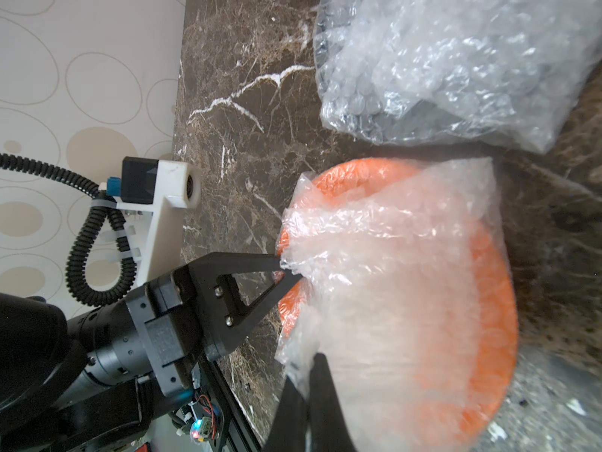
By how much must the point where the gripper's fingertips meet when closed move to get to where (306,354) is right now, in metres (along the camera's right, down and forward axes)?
(-0.001, -0.007, -0.004)

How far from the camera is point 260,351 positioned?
0.876 ft

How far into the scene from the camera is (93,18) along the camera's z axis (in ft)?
1.342

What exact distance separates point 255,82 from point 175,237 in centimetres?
17.0

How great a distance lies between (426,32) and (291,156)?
0.441 feet

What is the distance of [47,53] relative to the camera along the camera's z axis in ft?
1.291

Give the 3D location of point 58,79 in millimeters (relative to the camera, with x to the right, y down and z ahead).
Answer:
(-383, -217, 409)

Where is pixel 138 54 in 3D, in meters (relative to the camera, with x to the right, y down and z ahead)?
(-0.289, -0.286, 0.457)

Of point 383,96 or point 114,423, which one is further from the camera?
point 114,423

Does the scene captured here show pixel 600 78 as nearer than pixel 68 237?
Yes

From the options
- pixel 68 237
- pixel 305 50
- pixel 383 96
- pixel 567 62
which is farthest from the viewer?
pixel 68 237

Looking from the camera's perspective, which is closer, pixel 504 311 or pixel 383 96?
pixel 504 311

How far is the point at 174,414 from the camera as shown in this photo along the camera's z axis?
14.58 inches

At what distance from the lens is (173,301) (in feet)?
0.510

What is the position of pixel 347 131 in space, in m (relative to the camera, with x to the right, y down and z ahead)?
(0.028, -0.053, 0.150)

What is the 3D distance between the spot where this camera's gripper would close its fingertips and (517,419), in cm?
9.9

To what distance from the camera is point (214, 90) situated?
34.3cm

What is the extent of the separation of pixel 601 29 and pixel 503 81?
25 millimetres

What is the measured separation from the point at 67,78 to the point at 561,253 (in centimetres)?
61.9

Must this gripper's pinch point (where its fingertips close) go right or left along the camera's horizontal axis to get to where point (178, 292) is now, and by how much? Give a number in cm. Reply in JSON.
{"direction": "left", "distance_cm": 7.8}

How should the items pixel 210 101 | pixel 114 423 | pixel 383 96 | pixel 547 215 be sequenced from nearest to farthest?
1. pixel 547 215
2. pixel 383 96
3. pixel 114 423
4. pixel 210 101

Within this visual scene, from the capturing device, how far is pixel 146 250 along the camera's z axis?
0.178 metres

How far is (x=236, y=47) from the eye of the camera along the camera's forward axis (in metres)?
0.296

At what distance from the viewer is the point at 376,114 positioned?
0.442 ft

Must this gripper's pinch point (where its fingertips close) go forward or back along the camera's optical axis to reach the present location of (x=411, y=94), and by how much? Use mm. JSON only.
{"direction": "forward", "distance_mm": 24}

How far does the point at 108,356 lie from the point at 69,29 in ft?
1.593

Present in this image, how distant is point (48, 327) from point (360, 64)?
0.230 metres
